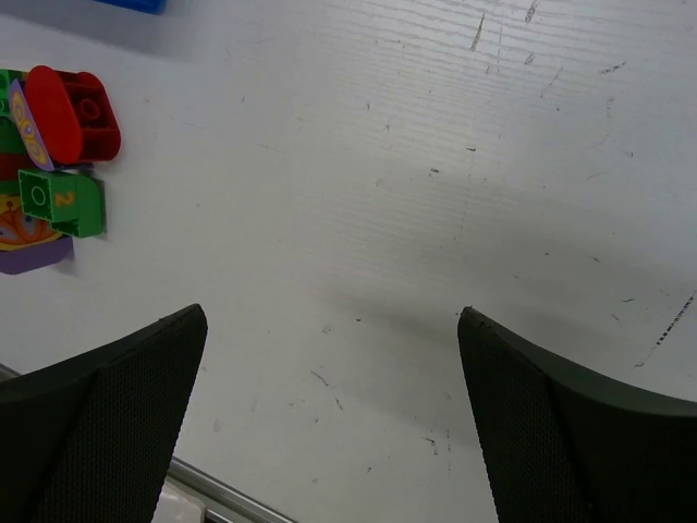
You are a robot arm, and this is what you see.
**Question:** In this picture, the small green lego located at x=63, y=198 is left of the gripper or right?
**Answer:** left

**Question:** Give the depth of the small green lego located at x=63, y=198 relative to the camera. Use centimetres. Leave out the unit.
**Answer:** 29.7

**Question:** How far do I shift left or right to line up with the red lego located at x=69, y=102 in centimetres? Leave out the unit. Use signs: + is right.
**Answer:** -17.7

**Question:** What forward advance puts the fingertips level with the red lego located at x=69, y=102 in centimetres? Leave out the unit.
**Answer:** 17.4

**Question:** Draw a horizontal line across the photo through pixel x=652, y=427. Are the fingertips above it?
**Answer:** yes

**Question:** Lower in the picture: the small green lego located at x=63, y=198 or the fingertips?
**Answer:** the fingertips

